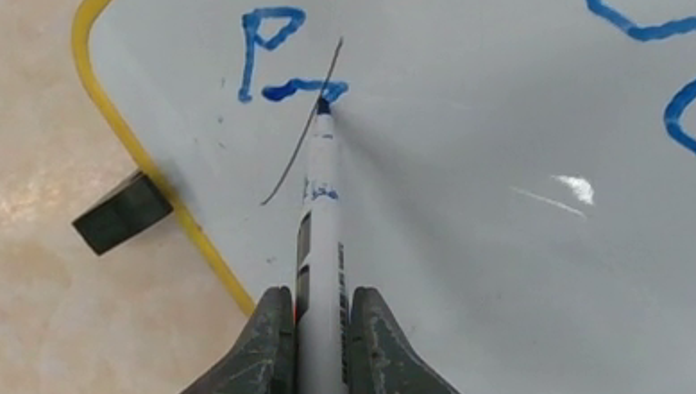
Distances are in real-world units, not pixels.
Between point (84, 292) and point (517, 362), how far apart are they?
144mm

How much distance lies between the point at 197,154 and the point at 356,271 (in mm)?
54

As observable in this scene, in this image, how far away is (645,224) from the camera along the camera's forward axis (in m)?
0.155

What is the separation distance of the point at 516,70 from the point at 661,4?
0.099 feet

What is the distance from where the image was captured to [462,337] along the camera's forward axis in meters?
0.194

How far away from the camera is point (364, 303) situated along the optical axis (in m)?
0.123

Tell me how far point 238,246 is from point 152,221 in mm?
25

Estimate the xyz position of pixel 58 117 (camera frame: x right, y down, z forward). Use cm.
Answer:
(-9.4, -2.6, 25.2)

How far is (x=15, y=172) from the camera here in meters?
0.250

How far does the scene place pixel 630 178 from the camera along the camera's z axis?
0.152m

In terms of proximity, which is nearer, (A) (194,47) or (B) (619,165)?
(B) (619,165)

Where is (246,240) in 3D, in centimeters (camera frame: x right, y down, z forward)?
(-2.9, 1.2, 21.9)

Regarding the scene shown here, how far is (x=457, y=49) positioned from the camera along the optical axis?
159 millimetres

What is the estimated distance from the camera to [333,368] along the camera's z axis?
98 millimetres

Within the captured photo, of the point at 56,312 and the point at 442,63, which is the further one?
the point at 56,312

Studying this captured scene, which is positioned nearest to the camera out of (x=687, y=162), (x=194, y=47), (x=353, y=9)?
(x=687, y=162)

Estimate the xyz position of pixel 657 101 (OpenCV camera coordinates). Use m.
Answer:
(0.057, -0.018, 0.143)

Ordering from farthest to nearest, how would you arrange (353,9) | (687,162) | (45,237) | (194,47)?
(45,237)
(194,47)
(353,9)
(687,162)

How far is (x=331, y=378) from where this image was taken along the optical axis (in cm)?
9.6

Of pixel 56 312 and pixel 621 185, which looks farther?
pixel 56 312

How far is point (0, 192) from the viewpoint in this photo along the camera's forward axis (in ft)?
0.819

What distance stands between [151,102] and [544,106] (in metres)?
0.110

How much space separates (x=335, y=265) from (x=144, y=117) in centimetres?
9.7
